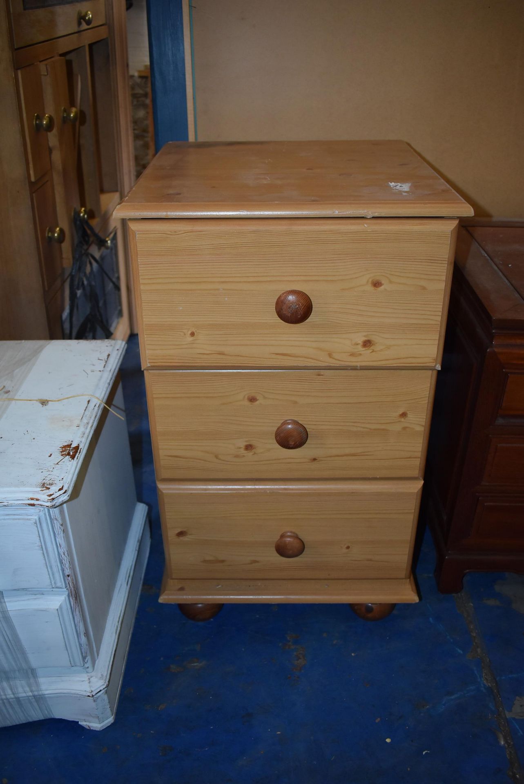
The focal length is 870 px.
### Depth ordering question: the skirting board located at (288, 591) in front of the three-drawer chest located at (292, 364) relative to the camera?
no

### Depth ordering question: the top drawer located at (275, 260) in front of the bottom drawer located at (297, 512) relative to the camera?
yes

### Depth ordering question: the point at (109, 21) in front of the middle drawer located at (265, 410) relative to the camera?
no

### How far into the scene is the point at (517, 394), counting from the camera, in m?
Depth: 1.33 m.

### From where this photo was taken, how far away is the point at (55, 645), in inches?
Around 49 in.

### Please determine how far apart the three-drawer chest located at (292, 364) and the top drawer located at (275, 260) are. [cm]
My estimate is 15 cm.

